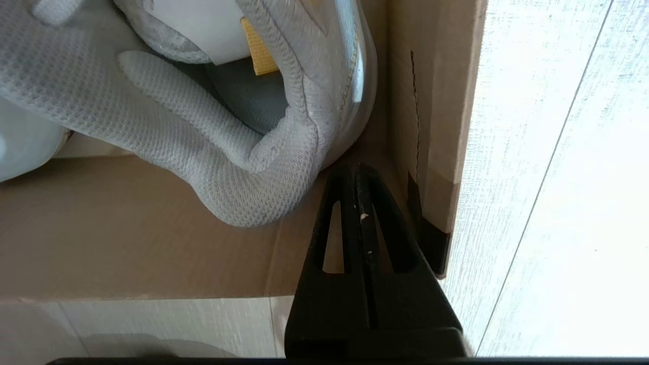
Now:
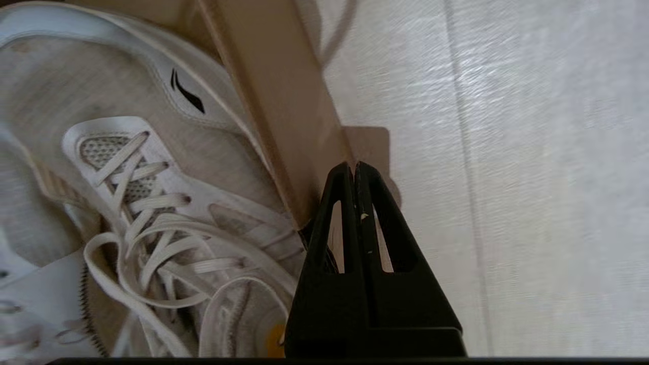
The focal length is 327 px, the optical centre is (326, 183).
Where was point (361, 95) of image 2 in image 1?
out of view
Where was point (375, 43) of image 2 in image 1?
out of view
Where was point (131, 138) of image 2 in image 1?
out of view
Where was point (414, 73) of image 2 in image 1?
out of view
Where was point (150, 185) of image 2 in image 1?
out of view
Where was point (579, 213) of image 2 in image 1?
out of view
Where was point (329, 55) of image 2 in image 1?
out of view
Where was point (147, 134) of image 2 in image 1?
out of view
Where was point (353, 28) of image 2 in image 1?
out of view
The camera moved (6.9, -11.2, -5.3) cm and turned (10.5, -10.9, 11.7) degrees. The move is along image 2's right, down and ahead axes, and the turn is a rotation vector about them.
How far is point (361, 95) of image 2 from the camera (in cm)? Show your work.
Same point in image 1: out of view, so can't triangulate
Estimated depth ≈ 19.6 cm
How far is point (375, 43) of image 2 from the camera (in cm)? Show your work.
Same point in image 1: out of view, so can't triangulate
Estimated depth ≈ 18.6 cm
